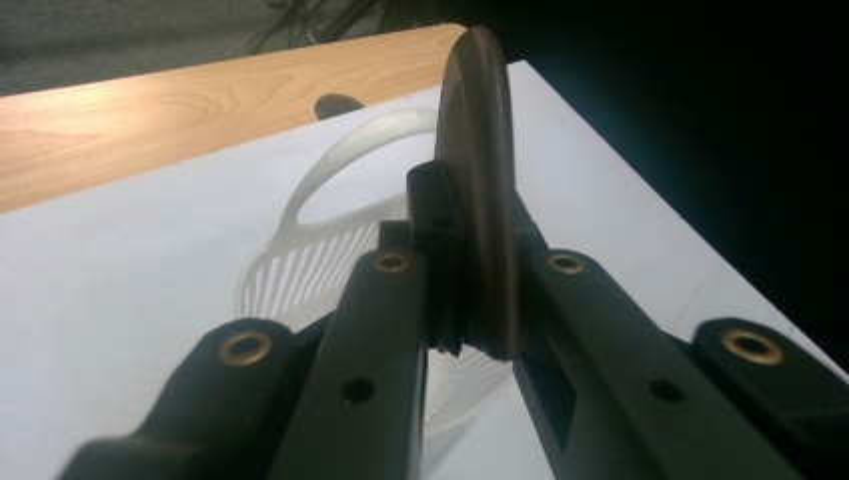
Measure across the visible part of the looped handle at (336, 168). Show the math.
Physical size: about 5.8 cm
Edges: (288, 201), (426, 108)
Size in pixels = sqrt((426 - 288)^2 + (201 - 108)^2) = 166 px
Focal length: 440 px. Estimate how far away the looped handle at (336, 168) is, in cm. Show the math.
Distance = focal length * physical size / size in pixels = 440 * 5.8 / 166 = 15.4 cm
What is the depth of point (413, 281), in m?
0.076
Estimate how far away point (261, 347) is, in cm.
6.2
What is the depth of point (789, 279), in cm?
50.2
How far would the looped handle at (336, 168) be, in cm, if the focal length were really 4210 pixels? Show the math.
Distance = focal length * physical size / size in pixels = 4210 * 5.8 / 166 = 147.1 cm
